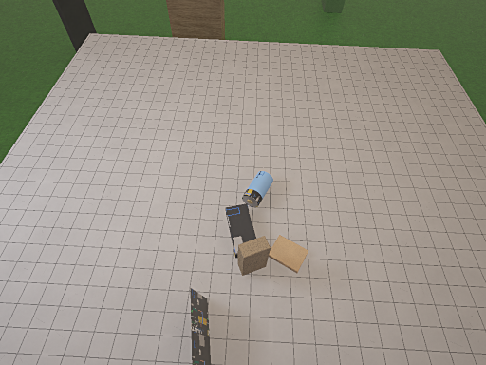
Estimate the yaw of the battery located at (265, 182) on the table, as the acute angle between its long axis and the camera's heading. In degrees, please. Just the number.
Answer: 27
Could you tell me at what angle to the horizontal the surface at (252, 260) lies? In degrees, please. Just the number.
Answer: 90
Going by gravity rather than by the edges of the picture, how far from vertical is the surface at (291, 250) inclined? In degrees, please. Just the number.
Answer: 90
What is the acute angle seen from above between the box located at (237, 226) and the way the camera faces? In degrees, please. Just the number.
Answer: 14
